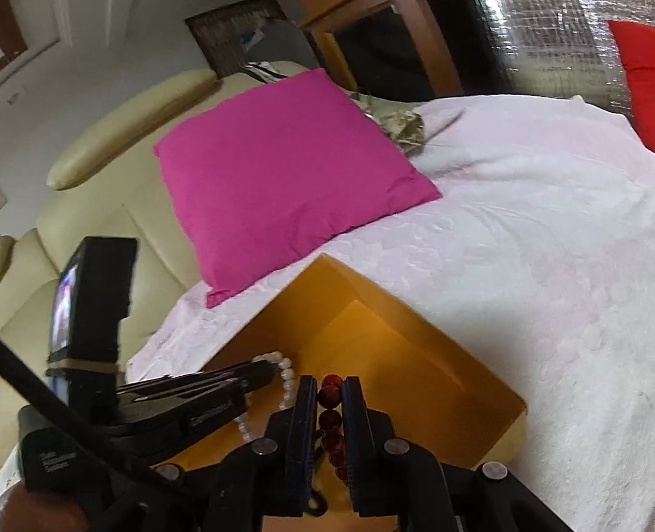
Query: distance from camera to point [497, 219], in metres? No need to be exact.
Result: The depth is 0.34m.
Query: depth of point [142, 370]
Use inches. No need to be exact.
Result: It's 18in away.
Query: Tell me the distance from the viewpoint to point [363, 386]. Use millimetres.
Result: Roughly 225mm from the viewpoint.
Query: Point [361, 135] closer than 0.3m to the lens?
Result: no
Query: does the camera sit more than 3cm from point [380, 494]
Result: yes
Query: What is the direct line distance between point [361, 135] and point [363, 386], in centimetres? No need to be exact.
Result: Around 39cm.
